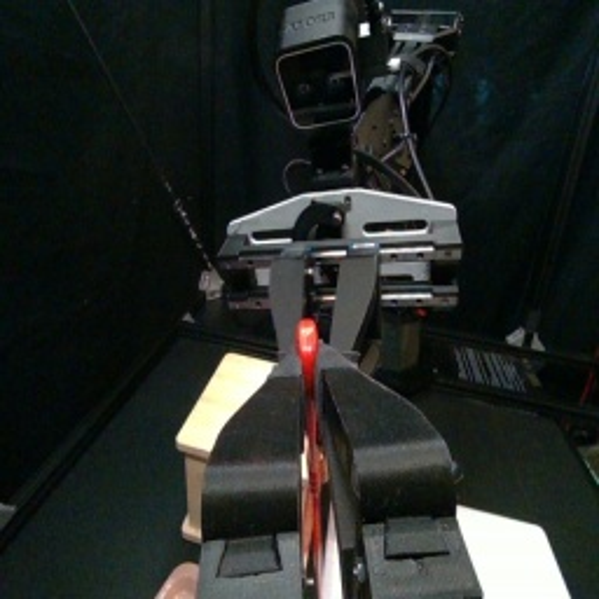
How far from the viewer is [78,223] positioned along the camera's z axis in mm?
473

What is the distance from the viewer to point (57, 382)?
46.5 centimetres

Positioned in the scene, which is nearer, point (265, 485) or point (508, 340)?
point (265, 485)

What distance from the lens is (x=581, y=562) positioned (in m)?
0.436

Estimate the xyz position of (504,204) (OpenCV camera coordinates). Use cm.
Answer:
(42.1, -15.0, 75.2)

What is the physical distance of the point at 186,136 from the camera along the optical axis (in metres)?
0.716

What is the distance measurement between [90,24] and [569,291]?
935 mm

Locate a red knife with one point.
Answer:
(307, 394)

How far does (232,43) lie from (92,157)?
37.7cm

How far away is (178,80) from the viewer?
2.203 ft

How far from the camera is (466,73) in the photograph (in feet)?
2.300

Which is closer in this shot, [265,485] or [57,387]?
[265,485]

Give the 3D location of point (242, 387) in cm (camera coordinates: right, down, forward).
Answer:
(-7.1, 7.9, 44.8)

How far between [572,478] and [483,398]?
15.5 cm

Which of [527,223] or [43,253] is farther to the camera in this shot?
[527,223]

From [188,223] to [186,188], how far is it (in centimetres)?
5.3

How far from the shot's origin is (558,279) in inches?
30.51

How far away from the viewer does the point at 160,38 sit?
1.985ft
